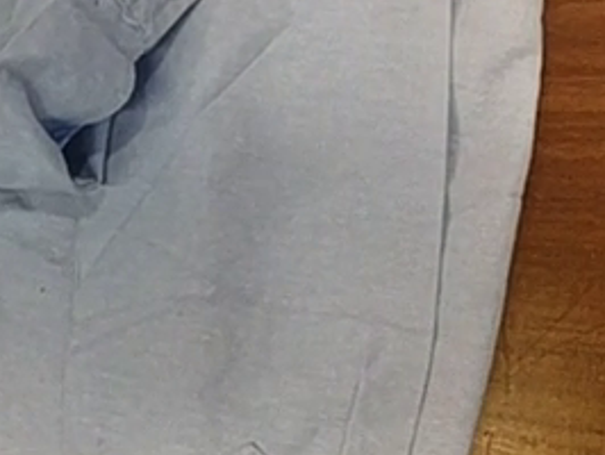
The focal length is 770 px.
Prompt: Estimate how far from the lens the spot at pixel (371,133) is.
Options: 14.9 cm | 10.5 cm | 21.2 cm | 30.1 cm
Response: 30.1 cm

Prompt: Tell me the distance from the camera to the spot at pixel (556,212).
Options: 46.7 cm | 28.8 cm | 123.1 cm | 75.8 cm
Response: 28.8 cm

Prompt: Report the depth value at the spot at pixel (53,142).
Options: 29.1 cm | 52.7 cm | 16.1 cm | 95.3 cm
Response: 29.1 cm

